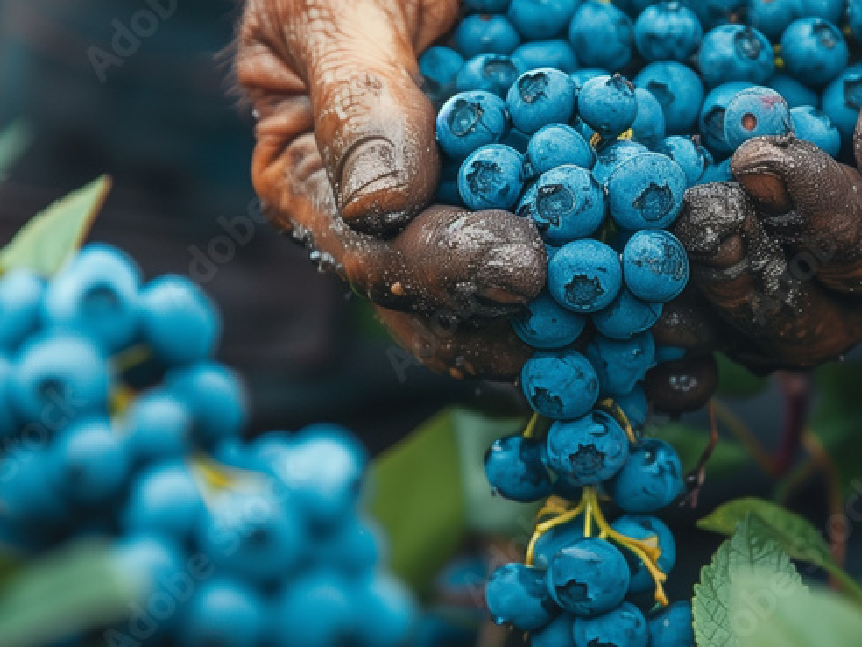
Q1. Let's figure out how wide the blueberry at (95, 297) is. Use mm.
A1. 17

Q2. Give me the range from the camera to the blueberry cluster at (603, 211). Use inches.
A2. 15.4

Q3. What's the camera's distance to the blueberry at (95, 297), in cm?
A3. 29.9

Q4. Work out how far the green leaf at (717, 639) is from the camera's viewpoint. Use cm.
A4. 36.7

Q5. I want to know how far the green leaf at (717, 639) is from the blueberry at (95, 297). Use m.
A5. 0.144

